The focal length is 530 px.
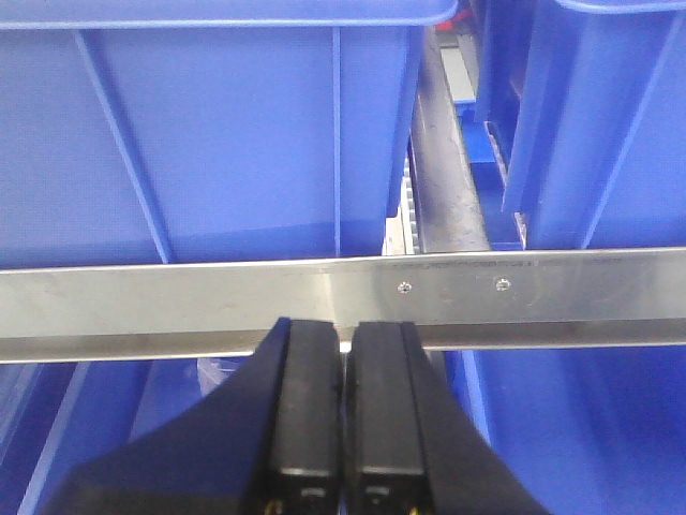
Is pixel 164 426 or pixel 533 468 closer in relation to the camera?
pixel 164 426

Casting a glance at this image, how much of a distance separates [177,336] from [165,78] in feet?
0.625

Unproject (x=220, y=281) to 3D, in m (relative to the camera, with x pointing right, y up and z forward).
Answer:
(-0.062, -0.027, 0.299)

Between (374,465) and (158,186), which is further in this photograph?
(158,186)

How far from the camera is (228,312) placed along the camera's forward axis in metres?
0.318

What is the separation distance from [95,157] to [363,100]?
127 millimetres

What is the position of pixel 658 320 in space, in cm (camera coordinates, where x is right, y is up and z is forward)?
(21.4, -5.6, 34.7)

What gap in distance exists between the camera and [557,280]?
0.994 feet

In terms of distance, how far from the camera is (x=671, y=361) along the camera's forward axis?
81.7 centimetres

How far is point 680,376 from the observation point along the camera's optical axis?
2.619 feet

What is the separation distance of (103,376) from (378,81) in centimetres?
66.8

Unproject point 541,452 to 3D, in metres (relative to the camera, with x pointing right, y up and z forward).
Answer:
(0.315, -0.324, 0.792)

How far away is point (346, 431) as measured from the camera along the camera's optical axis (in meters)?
0.087

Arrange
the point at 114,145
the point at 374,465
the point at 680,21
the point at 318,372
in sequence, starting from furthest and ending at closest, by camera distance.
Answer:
the point at 114,145 > the point at 680,21 > the point at 318,372 > the point at 374,465

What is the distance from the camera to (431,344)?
368mm

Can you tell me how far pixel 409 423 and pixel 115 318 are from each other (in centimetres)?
27.7

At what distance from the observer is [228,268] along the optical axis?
293 mm

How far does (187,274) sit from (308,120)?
0.378 ft

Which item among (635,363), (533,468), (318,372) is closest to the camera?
(318,372)

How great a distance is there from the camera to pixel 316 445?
83 millimetres

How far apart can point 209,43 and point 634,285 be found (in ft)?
0.870

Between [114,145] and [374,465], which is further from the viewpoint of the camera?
[114,145]

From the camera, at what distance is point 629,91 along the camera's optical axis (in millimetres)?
231
